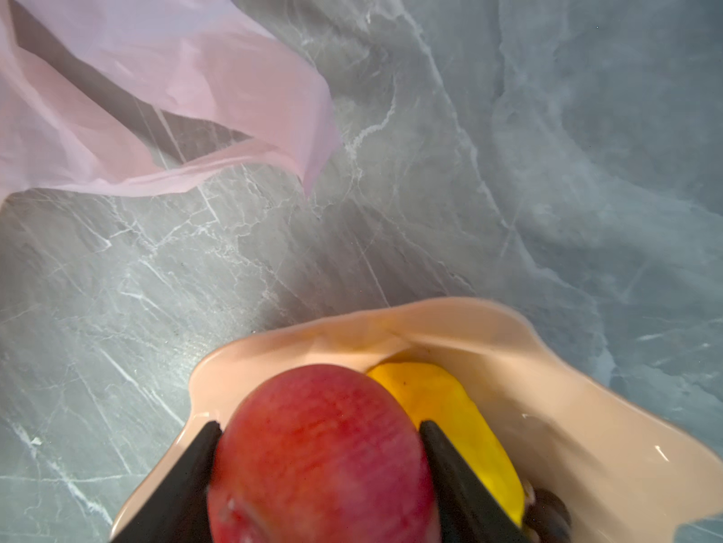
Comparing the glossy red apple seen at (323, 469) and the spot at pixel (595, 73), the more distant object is the spot at pixel (595, 73).
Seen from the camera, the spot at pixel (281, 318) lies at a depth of 17.8 centimetres.
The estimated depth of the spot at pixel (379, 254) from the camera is 17.1 centimetres.
